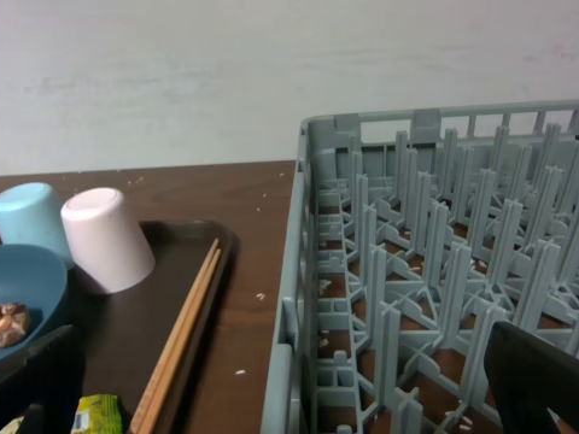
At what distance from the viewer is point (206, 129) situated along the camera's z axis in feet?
1.955

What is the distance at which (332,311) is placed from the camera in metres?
0.313

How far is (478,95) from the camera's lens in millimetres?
537

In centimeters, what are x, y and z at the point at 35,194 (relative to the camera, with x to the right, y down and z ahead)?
(-25.0, -2.2, 38.1)

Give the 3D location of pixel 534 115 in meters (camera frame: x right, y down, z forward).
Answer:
(0.288, -0.120, 0.456)

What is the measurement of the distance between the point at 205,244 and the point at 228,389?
18.6 cm

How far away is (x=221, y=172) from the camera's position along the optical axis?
1.951ft

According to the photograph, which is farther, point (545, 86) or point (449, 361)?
point (545, 86)

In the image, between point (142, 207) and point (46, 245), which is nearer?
point (46, 245)

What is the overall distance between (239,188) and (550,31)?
45.0cm

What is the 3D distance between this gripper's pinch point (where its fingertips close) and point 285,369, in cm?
7.4

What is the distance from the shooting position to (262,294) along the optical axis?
35.5 centimetres

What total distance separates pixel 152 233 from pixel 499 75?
0.492 m

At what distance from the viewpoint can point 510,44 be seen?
0.504 m

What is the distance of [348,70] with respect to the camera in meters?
0.538

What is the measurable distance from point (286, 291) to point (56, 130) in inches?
22.93

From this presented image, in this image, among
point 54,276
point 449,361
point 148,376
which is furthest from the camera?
point 54,276

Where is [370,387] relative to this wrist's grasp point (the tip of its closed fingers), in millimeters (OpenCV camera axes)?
(53, 74, 154)

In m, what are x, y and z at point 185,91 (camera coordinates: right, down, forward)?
(-0.152, -0.184, 0.569)

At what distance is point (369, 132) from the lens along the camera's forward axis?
19.54 inches

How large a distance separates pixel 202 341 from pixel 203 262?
105 mm

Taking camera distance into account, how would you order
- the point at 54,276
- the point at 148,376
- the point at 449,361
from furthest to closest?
the point at 54,276 > the point at 148,376 > the point at 449,361

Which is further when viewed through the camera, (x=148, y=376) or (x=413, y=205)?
(x=413, y=205)

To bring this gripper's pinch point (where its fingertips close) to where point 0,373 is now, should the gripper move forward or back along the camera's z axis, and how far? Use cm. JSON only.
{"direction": "back", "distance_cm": 2.5}

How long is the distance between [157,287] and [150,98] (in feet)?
1.072

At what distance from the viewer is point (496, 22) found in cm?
49.4

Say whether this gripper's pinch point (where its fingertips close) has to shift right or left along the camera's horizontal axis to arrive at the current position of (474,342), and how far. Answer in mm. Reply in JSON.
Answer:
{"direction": "right", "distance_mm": 109}
